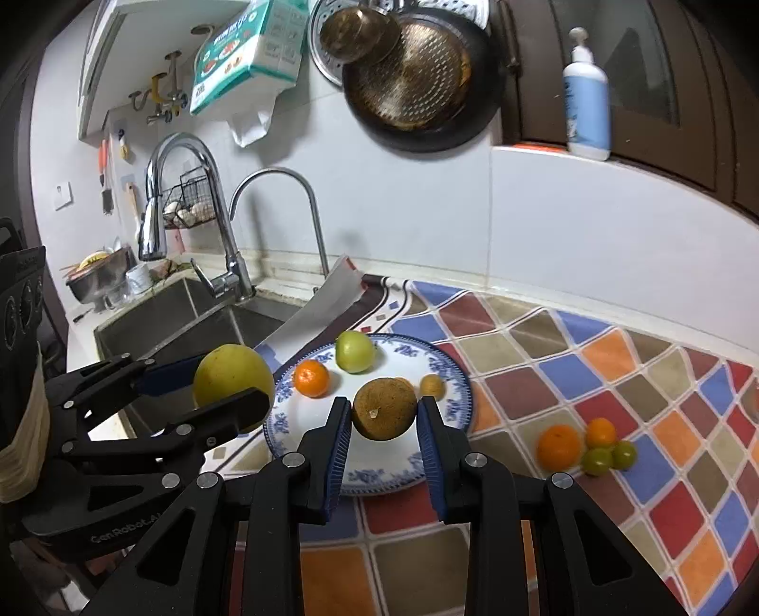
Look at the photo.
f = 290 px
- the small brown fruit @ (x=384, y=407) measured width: 2.6 centimeters
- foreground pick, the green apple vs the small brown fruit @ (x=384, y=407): the small brown fruit
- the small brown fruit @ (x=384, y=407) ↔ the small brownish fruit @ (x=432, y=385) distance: 18.5 centimeters
